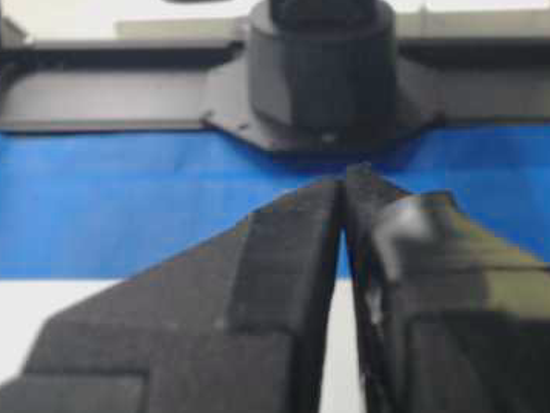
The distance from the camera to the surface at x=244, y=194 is 73.9 cm.
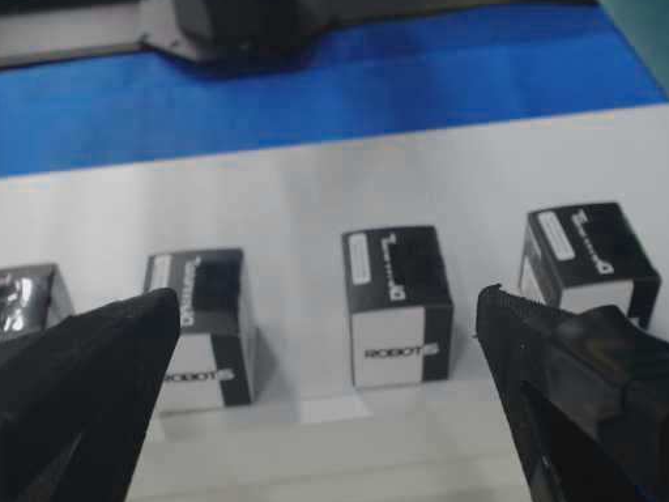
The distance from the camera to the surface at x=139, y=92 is 80.2 cm.
